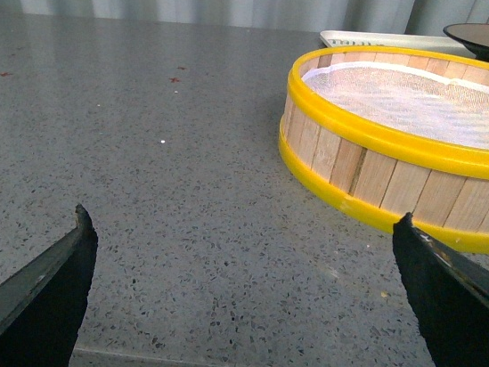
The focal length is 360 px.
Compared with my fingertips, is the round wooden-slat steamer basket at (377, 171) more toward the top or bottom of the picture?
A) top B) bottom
A)

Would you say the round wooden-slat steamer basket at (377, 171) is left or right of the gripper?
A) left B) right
B)

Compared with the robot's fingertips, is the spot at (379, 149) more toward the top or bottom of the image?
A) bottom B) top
B)

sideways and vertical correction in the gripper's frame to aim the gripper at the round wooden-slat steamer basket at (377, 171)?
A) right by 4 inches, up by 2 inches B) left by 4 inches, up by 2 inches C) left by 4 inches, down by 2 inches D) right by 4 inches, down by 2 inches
D)

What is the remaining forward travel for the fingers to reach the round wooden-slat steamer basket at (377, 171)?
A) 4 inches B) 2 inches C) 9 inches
A)

